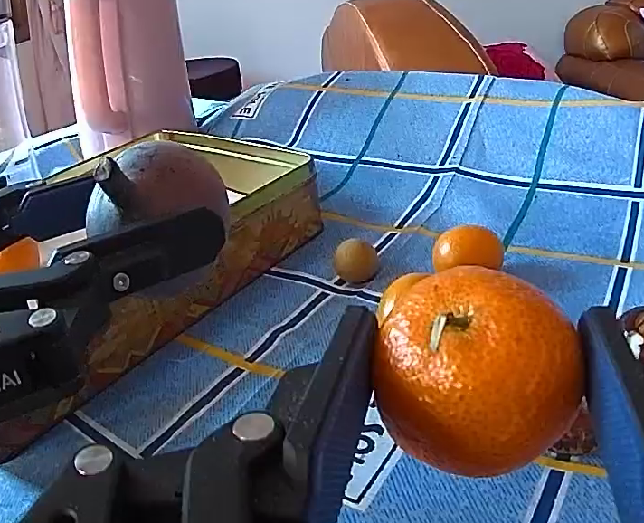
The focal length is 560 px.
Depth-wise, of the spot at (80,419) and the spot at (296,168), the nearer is the spot at (80,419).
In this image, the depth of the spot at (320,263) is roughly 35.8 centimeters.
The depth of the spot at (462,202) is 38.9 centimeters.
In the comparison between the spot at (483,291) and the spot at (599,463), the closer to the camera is the spot at (483,291).
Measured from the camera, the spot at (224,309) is 32.5 centimeters away.
